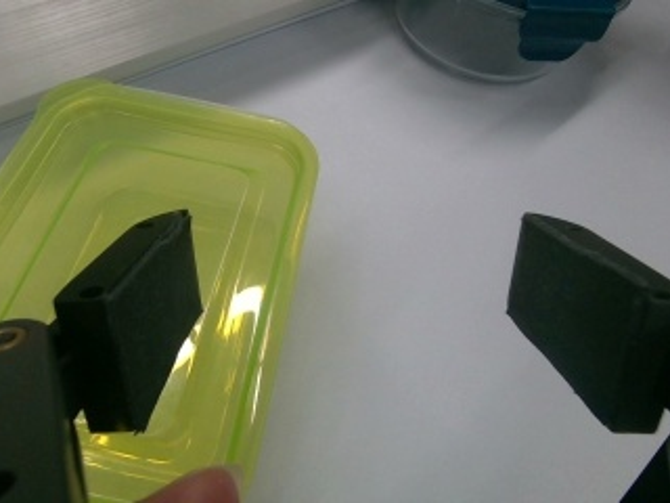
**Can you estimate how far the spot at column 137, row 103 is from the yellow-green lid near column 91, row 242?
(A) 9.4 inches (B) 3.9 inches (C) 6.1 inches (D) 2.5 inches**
(D)

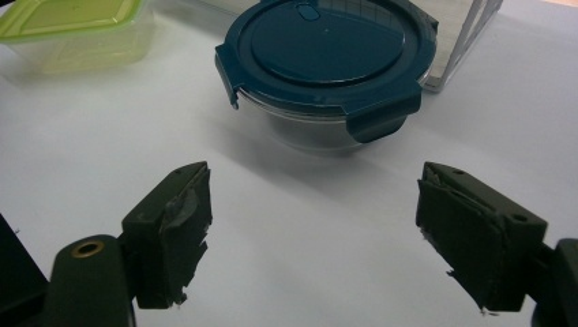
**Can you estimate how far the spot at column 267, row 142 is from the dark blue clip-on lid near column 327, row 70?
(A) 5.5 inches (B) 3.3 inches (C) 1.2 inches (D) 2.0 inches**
(B)

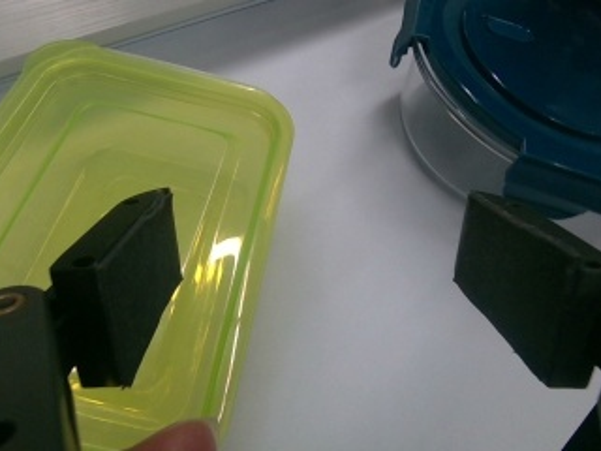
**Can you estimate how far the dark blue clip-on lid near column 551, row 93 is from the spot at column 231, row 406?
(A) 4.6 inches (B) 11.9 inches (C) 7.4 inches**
(C)

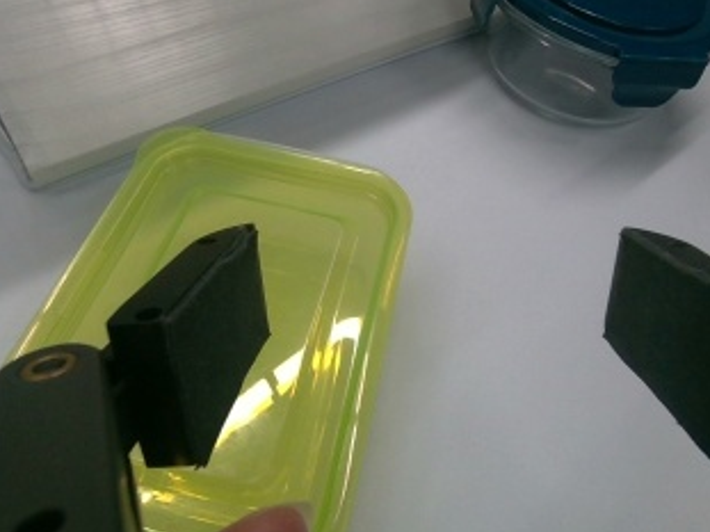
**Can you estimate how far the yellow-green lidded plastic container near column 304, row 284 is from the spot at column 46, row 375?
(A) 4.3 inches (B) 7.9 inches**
(A)

